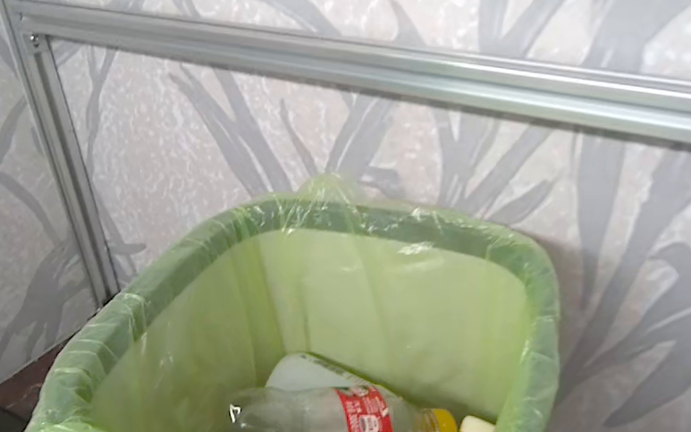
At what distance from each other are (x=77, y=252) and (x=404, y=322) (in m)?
0.624

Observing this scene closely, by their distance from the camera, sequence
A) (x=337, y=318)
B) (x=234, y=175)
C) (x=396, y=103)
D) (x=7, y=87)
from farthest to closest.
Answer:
(x=7, y=87) > (x=234, y=175) > (x=396, y=103) > (x=337, y=318)

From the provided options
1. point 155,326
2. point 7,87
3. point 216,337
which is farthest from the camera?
point 7,87

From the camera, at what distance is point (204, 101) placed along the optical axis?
67.1cm

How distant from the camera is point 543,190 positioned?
19.19 inches

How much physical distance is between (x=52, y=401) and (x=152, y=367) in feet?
0.264

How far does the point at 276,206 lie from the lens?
1.525ft

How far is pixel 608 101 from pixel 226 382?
32.9 cm

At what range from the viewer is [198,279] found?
0.423 m

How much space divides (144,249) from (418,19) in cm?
54.3

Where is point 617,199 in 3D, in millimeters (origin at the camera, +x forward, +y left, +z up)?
(455, -207, 10)

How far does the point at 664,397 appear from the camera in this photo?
19.59 inches

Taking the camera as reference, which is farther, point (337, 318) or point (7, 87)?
point (7, 87)

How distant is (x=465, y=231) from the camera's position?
418 millimetres

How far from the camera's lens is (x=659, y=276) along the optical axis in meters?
0.461

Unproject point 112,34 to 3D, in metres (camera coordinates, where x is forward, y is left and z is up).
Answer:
(0.654, 0.247, 0.179)

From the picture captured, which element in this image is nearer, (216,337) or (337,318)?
(216,337)

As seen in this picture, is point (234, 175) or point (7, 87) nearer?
point (234, 175)

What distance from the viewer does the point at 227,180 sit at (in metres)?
0.703

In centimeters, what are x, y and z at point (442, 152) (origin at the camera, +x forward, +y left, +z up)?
(52.6, -8.4, 5.0)

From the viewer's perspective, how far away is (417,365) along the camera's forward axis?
0.471 m

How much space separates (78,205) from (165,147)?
0.710 ft

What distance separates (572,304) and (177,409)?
329 millimetres
